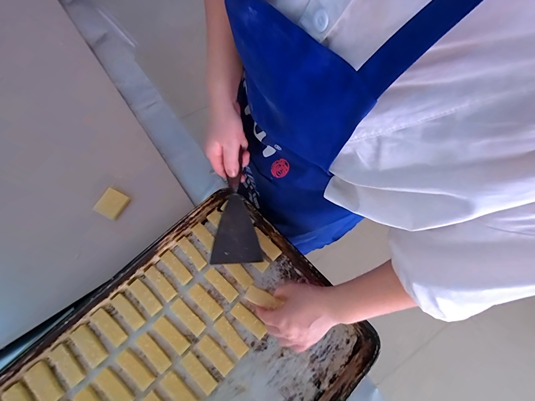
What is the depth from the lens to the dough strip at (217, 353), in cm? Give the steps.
Edge pixels: (200, 338), (230, 370)
Actual size parallel to the image plane: about 7.5 cm
Size in pixels = sqrt((230 - 200)^2 + (370 - 338)^2) = 44 px
Focal length: about 270 px
Distance = focal length * actual size / size in pixels = 270 * 7.5 / 44 = 46.0 cm
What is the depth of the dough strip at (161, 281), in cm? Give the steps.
Edge pixels: (148, 268), (173, 298)
Actual size parallel to the image plane: about 7.1 cm
Size in pixels = sqrt((173 - 148)^2 + (298 - 268)^2) = 39 px
Distance = focal length * actual size / size in pixels = 270 * 7.1 / 39 = 49.2 cm
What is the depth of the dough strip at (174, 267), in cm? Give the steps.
Edge pixels: (164, 253), (188, 282)
Actual size parallel to the image plane: about 7.2 cm
Size in pixels = sqrt((188 - 164)^2 + (282 - 253)^2) = 38 px
Distance = focal length * actual size / size in pixels = 270 * 7.2 / 38 = 51.2 cm
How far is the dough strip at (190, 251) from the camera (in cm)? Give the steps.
Edge pixels: (180, 239), (203, 267)
Actual size parallel to the image plane: about 7.0 cm
Size in pixels = sqrt((203 - 180)^2 + (267 - 239)^2) = 36 px
Distance = focal length * actual size / size in pixels = 270 * 7.0 / 36 = 52.5 cm
